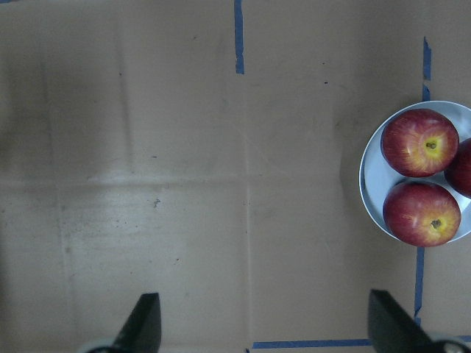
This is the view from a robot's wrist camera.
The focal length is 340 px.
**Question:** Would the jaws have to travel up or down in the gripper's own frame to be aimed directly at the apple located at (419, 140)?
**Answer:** Up

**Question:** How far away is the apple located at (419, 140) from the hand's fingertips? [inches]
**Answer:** About 12 inches

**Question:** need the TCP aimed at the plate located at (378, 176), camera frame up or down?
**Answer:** Up

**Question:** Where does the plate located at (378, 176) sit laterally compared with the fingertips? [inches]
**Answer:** Right 7 inches

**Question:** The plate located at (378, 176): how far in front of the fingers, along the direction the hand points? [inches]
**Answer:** About 11 inches

